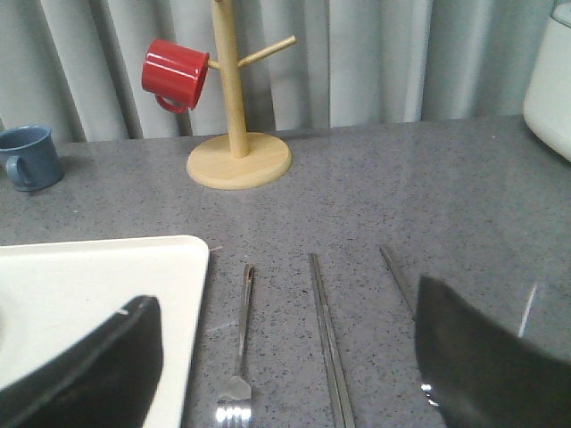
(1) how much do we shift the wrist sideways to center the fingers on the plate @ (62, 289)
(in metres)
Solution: 0.222 m left.
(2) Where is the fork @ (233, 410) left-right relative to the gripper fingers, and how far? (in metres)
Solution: 0.041 m left.
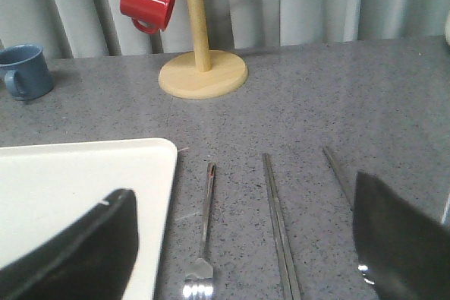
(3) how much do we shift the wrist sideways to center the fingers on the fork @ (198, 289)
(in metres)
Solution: 0.040 m left.
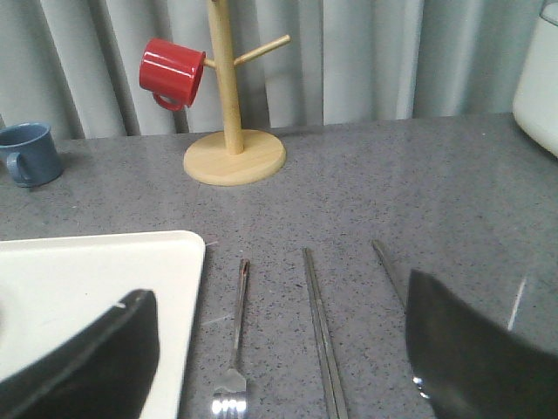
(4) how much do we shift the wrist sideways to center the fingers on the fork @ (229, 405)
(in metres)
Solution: 0.039 m left.
